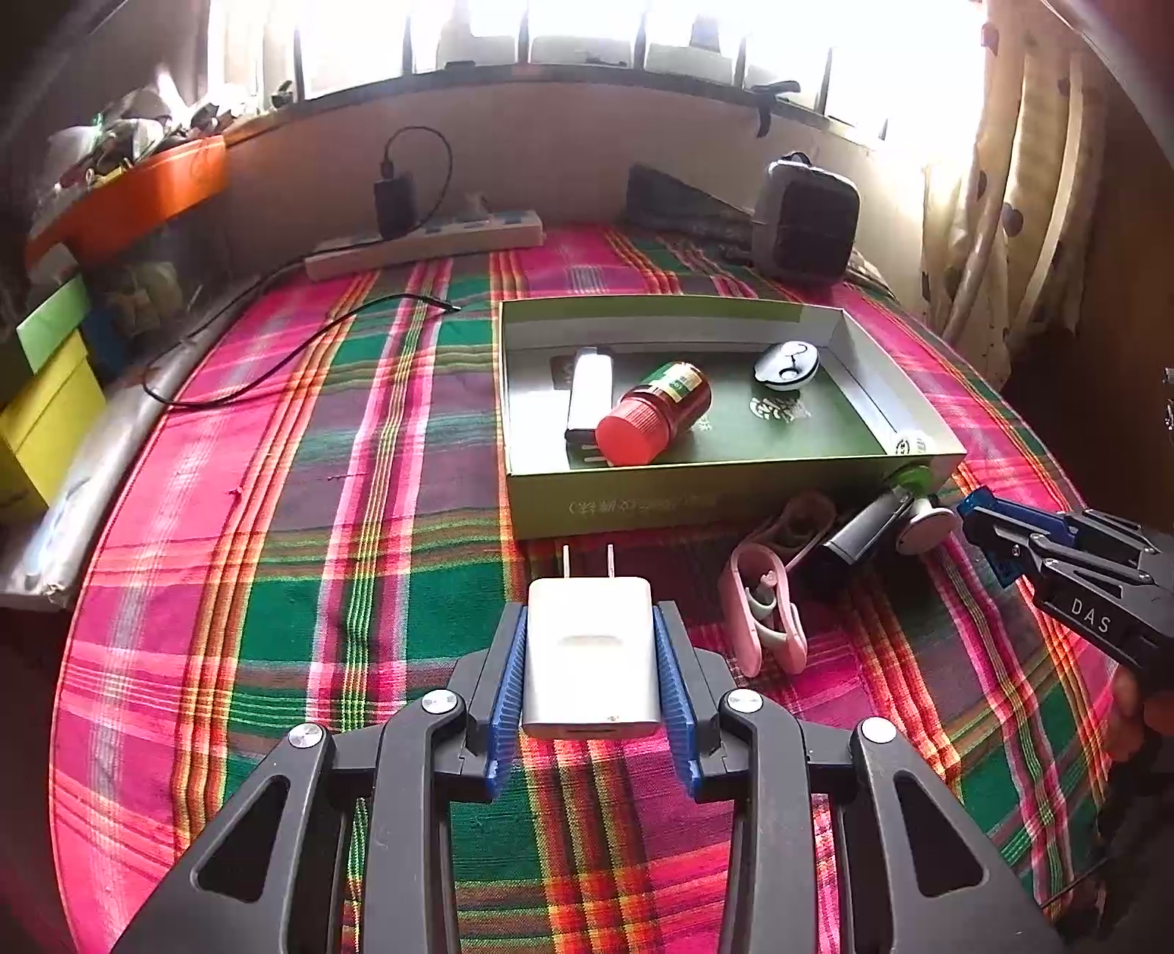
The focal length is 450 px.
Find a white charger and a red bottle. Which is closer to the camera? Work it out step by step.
White charger: pixel (588, 652), depth ≈ 10.5 cm
Red bottle: pixel (652, 414), depth ≈ 18.5 cm
Comparison: 10.5 < 18.5
Answer: white charger
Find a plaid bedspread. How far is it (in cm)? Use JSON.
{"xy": [293, 587], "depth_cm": 15.5}
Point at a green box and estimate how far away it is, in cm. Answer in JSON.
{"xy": [698, 500], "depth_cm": 17.2}
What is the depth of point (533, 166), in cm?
43.6
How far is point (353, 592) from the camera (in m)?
0.157
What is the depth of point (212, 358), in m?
0.278
